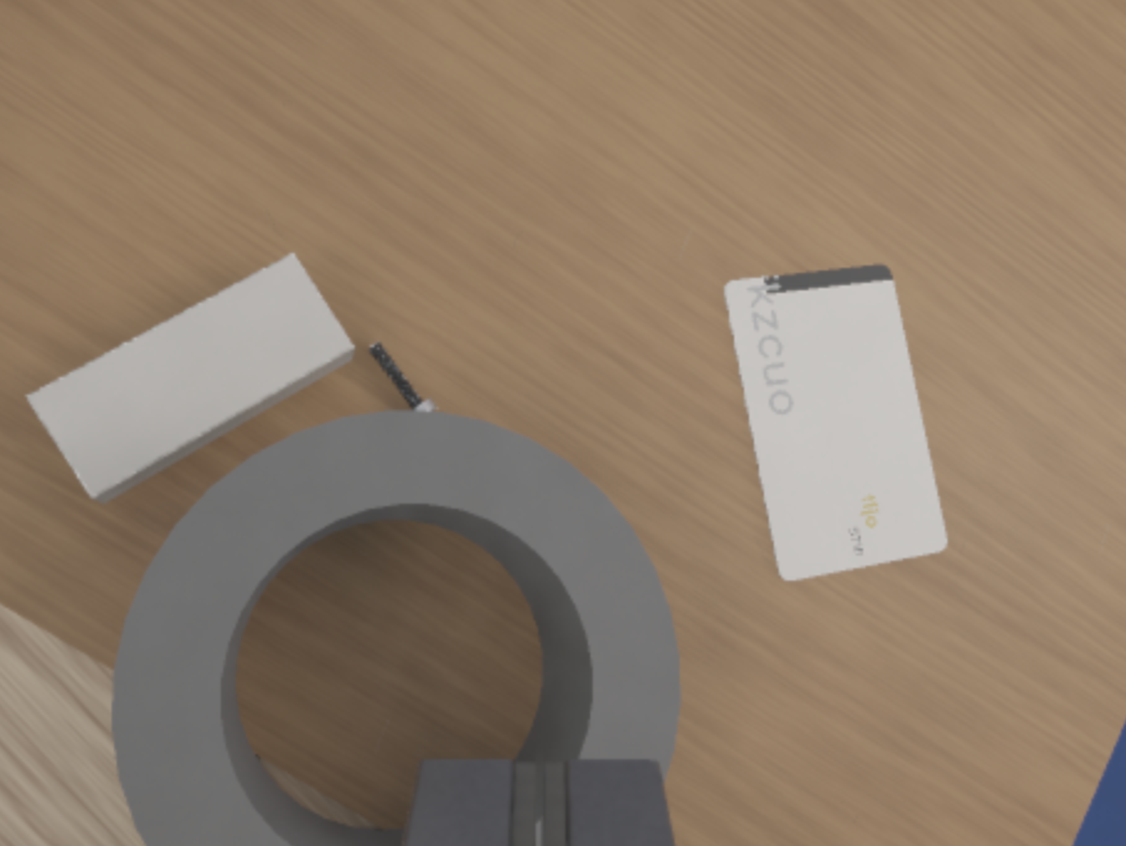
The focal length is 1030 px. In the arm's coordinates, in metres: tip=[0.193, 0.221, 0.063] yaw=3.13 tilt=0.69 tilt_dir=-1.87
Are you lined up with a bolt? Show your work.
Bolt: at (400, 380)
Where the gripper would land, going straight down: (395, 693)
Offset right in the picture ≈ -0.001 m
Offset up in the picture ≈ 0.078 m
Picture right, in the arm's axes = (cos(yaw), sin(yaw)) = (cos(3.13), sin(3.13)) = (-1.000, 0.012)
Picture up, in the arm's axes = (-sin(yaw), cos(yaw)) = (-0.012, -1.000)
Move = offset right × picture right + offset up × picture up = -0.001 × (-1.000, 0.012) + 0.078 × (-0.012, -1.000) = (0.000, -0.078) m
Target = tip + move = (0.193, 0.221) + (0.000, -0.078) = (0.193, 0.143) m
Length of the move = √(0.000² + (-0.078)²) = 0.078 m
Lined up (within 0.02 m)? 0.078 ≥ 0.02, so no
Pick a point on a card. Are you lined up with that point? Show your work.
Card: at (834, 420)
Where the gripper would land, going straight down: (395, 693)
Offset right in the picture ≈ 0.122 m
Offset up in the picture ≈ 0.073 m
Picture right, in the arm's axes = (cos(yaw), sin(yaw)) = (cos(3.13), sin(3.13)) = (-1.000, 0.012)
Picture up, in the arm's axes = (-sin(yaw), cos(yaw)) = (-0.012, -1.000)
Move = offset right × picture right + offset up × picture up = 0.122 × (-1.000, 0.012) + 0.073 × (-0.012, -1.000) = (-0.123, -0.072) m
Target = tip + move = (0.193, 0.221) + (-0.123, -0.072) = (0.070, 0.149) m
Length of the move = √((-0.123)² + (-0.072)²) = 0.143 m
Lined up (within 0.02 m)? 0.143 ≥ 0.02, so no
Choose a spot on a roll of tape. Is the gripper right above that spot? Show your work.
Roll of tape: at (234, 542)
Where the gripper would land, going straight down: (395, 693)
Offset right in the picture ≈ -0.037 m
Offset up in the picture ≈ 0.035 m
Picture right, in the arm's axes = (cos(yaw), sin(yaw)) = (cos(3.13), sin(3.13)) = (-1.000, 0.012)
Picture up, in the arm's axes = (-sin(yaw), cos(yaw)) = (-0.012, -1.000)
Move = offset right × picture right + offset up × picture up = -0.037 × (-1.000, 0.012) + 0.035 × (-0.012, -1.000) = (0.037, -0.035) m
Target = tip + move = (0.193, 0.221) + (0.037, -0.035) = (0.230, 0.186) m
Length of the move = √(0.037² + (-0.035)²) = 0.051 m
Lined up (within 0.02 m)? 0.051 ≥ 0.02, so no
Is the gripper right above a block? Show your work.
Block: at (192, 378)
Where the gripper would land, going straight down: (395, 693)
Offset right in the picture ≈ -0.050 m
Offset up in the picture ≈ 0.073 m
Picture right, in the arm's axes = (cos(yaw), sin(yaw)) = (cos(3.13), sin(3.13)) = (-1.000, 0.012)
Picture up, in the arm's axes = (-sin(yaw), cos(yaw)) = (-0.012, -1.000)
Move = offset right × picture right + offset up × picture up = -0.050 × (-1.000, 0.012) + 0.073 × (-0.012, -1.000) = (0.049, -0.074) m
Target = tip + move = (0.193, 0.221) + (0.049, -0.074) = (0.242, 0.147) m
Length of the move = √(0.049² + (-0.074)²) = 0.089 m
Lined up (within 0.02 m)? 0.089 ≥ 0.02, so no
